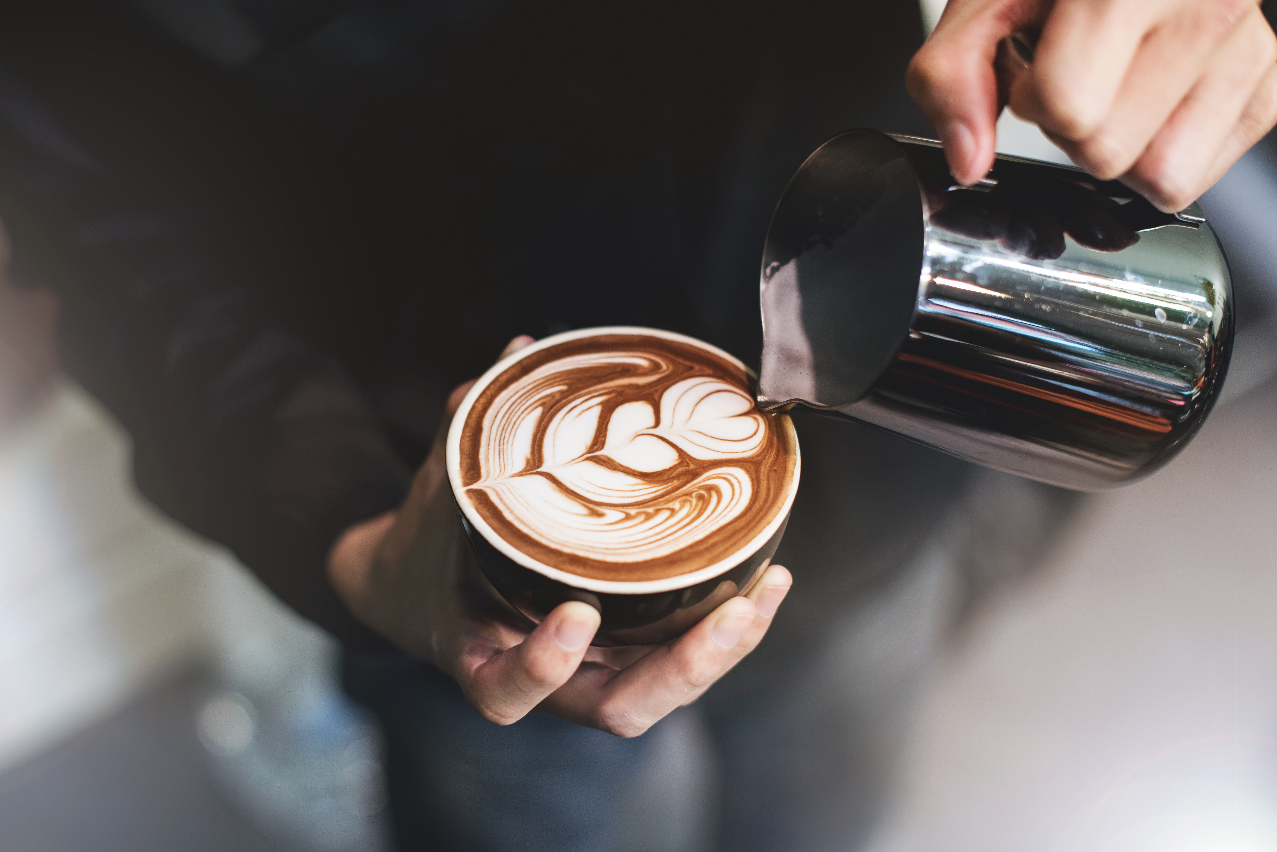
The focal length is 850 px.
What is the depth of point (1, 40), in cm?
38.0
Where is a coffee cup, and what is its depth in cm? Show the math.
Position in the image: (621, 479)
Edges: (447, 454), (792, 502)
Size in pixels = √((792 - 447)² + (502 - 454)²) = 348 px
Real size ≈ 10.6 cm
Depth = focal length · real size / size in pixels = 850 · 10.6 / 348 = 25.9 cm
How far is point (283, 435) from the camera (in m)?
0.387
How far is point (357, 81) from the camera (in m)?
0.386
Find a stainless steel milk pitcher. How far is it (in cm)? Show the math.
Position in the image: (992, 310)
Edges: (766, 257), (1226, 364)
Size in pixels = √((1226 - 766)² + (364 - 257)²) = 472 px
Real size ≈ 12.4 cm
Depth = focal length · real size / size in pixels = 850 · 12.4 / 472 = 22.3 cm
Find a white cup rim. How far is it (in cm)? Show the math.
Position in the image: (571, 576)
Edges: (453, 420), (775, 533)
Size in pixels = √((775 - 453)² + (533 - 420)²) = 341 px
Real size ≈ 9.1 cm
Depth = focal length · real size / size in pixels = 850 · 9.1 / 341 = 22.7 cm
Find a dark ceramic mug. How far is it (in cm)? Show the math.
Position in the image: (608, 595)
Edges: (447, 465), (728, 598)
Size in pixels = √((728 - 447)² + (598 - 465)²) = 311 px
Real size ≈ 8.5 cm
Depth = focal length · real size / size in pixels = 850 · 8.5 / 311 = 23.2 cm
